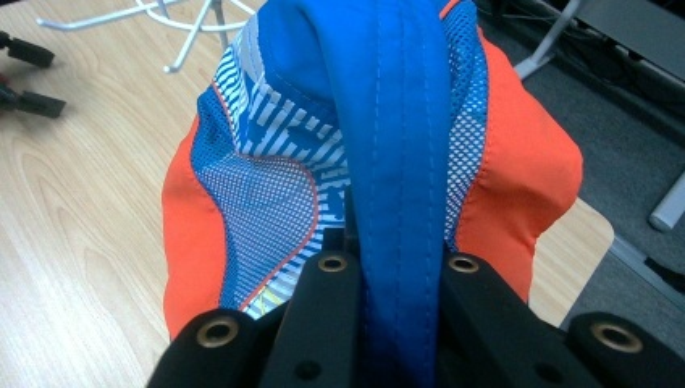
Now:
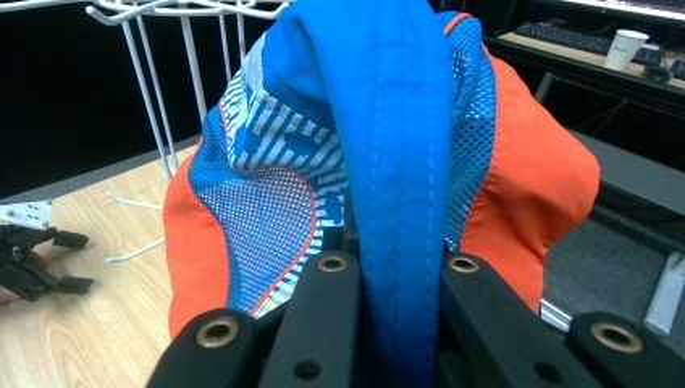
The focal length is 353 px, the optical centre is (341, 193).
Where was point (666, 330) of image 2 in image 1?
[671, 224]
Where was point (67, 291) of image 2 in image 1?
[33, 111]
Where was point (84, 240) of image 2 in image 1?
[49, 55]
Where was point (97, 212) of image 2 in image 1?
[63, 27]
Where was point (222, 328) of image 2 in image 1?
on the gripper
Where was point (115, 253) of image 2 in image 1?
[90, 76]
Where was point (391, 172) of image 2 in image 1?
moved
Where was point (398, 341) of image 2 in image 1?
moved
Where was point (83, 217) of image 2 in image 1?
[45, 31]
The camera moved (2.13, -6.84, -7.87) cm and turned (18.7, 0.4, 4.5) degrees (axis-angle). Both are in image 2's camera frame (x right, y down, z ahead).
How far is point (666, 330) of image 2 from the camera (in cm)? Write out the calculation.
Same point in image 1: (671, 224)
Lens distortion: small
With the camera's turn undone = (671, 224) rotated by (-18.7, -0.4, -4.5) degrees = (697, 318)
Parallax in x = 697 - 666 = 31 px
Pixels from centre = 697 - 341 = 356 px
Depth = (focal length * move right - pixels from centre * move ahead) / parallax = (353 * 2.13 - 356 * (-7.87)) / 31 = (751.89 - (-2801.72)) / 31 = 3553.61 / 31 = 114.6 cm
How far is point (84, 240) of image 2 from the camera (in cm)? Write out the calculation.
Same point in image 1: (49, 55)
Lens distortion: small
With the camera's turn undone = (49, 55) rotated by (-18.7, -0.4, -4.5) degrees = (57, 198)
Parallax in y = 198 - 240 = -42 px
Pixels from centre = 198 - 193 = 5 px
Depth = (focal length * move down - pixels from centre * move ahead) / parallax = (353 * (-6.84) - 5 * (-7.87)) / (-42) = (-2414.52 - (-39.35)) / (-42) = -2375.17 / (-42) = 56.6 cm
